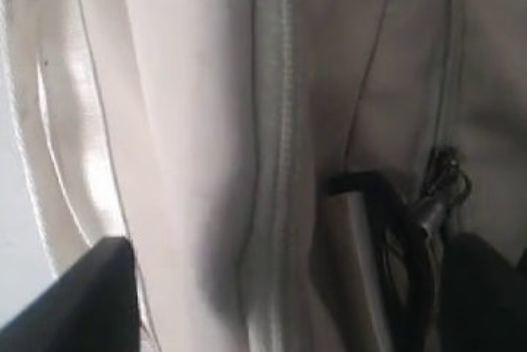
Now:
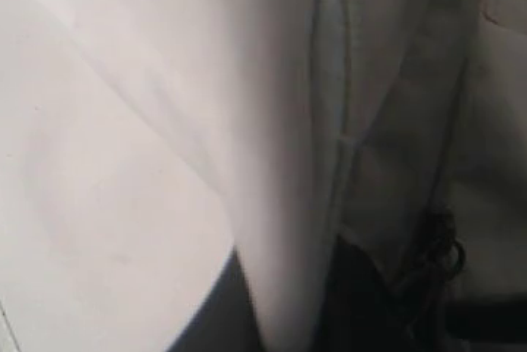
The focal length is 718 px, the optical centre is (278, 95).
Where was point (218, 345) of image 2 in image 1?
on the gripper
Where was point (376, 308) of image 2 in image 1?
on the gripper
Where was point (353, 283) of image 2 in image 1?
on the gripper
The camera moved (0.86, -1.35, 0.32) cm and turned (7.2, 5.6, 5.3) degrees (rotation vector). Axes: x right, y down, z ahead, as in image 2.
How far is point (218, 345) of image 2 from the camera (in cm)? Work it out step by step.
Match in image 1: it moves with the camera, so can't triangulate
Depth by eye ≈ 8.3 cm
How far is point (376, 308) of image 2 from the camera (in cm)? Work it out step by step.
Match in image 1: it moves with the camera, so can't triangulate
Depth by eye ≈ 9.3 cm
